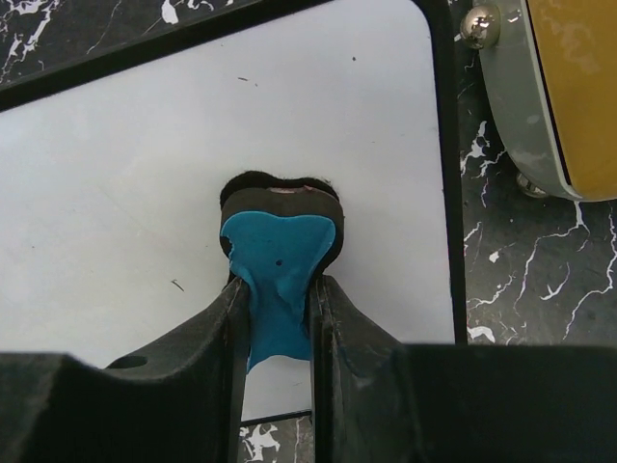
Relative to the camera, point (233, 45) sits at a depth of 0.108 meters.
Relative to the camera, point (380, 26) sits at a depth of 0.104 meters.
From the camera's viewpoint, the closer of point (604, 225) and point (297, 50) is point (297, 50).
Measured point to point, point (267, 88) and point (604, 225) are 0.241 meters apart.
